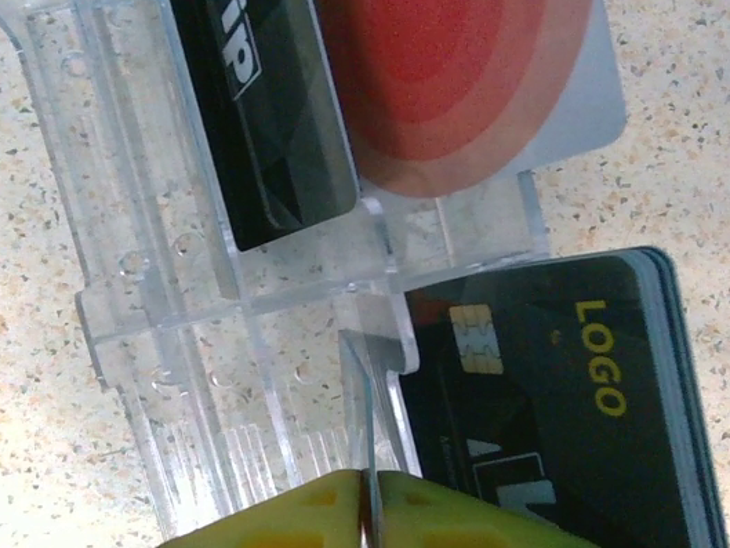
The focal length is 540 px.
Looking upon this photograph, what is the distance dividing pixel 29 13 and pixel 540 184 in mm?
166

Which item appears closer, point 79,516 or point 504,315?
point 504,315

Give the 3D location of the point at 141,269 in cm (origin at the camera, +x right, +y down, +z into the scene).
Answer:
(-7.0, -0.1, 16.9)

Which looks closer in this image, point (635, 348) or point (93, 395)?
point (635, 348)

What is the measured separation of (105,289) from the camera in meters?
0.169

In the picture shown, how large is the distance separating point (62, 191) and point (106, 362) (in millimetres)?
55

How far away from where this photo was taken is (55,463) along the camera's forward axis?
0.556 feet

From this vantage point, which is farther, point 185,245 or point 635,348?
point 185,245

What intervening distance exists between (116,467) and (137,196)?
87mm

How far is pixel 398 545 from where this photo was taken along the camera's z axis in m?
0.064

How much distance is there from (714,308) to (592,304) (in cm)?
14.6

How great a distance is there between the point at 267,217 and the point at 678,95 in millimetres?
150

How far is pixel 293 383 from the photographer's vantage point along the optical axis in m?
0.170

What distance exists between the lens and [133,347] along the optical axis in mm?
170

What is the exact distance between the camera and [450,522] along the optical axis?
7.0 cm

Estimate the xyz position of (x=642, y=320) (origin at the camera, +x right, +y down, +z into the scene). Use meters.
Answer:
(0.031, 0.005, 0.061)

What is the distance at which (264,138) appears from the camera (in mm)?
98

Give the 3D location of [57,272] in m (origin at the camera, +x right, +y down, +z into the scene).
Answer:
(-0.096, 0.000, 0.167)

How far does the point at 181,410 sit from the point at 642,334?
14.7 centimetres

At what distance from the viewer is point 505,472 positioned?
8.2 centimetres

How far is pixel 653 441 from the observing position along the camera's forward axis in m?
0.061
